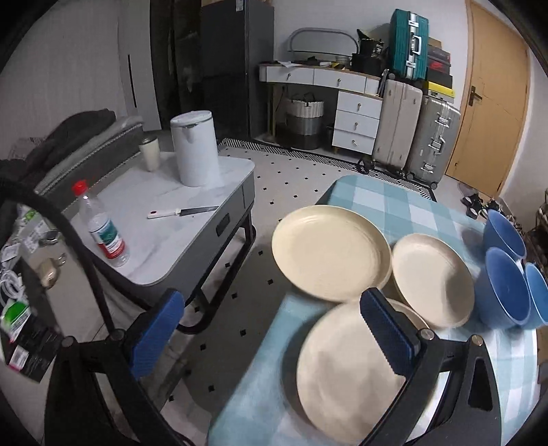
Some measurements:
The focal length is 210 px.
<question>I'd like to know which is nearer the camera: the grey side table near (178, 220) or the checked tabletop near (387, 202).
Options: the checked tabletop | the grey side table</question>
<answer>the checked tabletop</answer>
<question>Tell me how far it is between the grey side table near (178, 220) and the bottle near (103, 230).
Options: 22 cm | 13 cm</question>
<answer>22 cm</answer>
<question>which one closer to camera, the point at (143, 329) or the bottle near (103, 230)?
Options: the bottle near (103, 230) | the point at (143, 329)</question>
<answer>the point at (143, 329)</answer>
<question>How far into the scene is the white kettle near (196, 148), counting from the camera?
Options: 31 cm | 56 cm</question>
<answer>56 cm</answer>
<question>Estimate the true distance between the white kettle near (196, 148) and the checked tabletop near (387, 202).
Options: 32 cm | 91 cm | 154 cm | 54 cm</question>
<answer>54 cm</answer>
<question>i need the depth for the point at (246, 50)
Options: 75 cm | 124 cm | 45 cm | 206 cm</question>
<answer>124 cm</answer>
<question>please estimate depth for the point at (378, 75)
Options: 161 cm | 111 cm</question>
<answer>111 cm</answer>
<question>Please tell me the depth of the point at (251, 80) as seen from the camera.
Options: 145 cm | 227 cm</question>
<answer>145 cm</answer>
